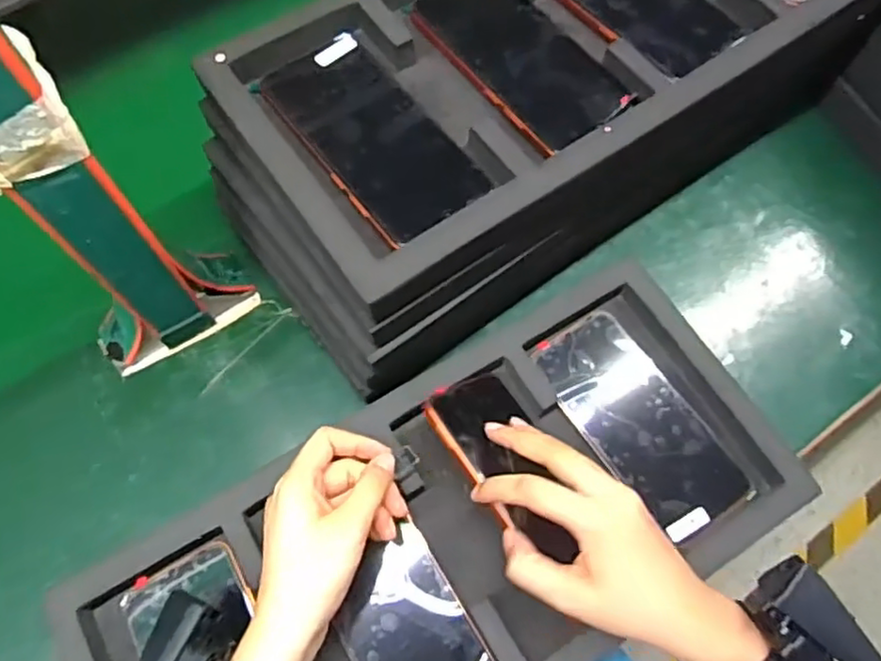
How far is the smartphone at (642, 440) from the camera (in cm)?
48.4
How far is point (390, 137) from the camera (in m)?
0.423
